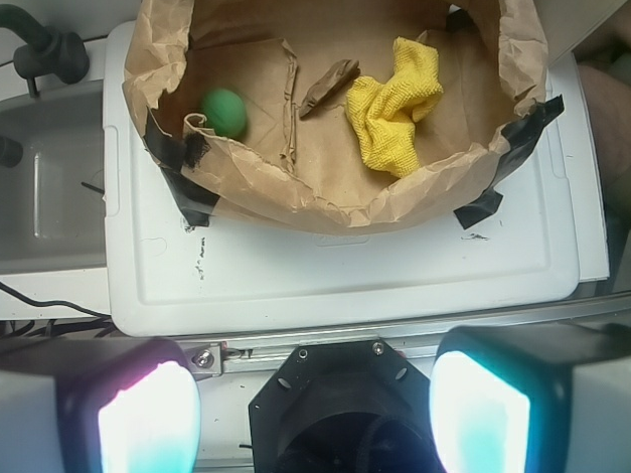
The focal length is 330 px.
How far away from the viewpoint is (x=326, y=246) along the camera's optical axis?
0.28m

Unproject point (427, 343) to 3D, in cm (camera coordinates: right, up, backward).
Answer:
(9.4, -9.0, -27.7)

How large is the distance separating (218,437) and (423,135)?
0.32 m

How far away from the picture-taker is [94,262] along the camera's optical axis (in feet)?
0.96

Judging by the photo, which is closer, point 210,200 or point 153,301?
point 210,200

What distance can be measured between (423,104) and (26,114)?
1.265 feet

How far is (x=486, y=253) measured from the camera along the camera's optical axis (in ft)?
0.94

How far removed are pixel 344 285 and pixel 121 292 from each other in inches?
7.70

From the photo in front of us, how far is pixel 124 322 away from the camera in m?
0.28

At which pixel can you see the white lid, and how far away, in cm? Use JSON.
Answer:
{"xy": [337, 273], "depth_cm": 28.3}

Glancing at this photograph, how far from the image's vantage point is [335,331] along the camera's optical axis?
27.5cm

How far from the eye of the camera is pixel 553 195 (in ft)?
0.96

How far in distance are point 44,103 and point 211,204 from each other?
26.4 cm

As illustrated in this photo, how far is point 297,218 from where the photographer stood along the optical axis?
16.8 cm

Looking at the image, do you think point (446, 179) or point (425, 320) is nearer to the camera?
point (446, 179)

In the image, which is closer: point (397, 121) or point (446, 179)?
point (446, 179)

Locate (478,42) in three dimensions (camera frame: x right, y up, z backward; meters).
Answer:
(0.140, 0.165, -0.277)

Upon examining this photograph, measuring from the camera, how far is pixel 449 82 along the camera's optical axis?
0.957ft
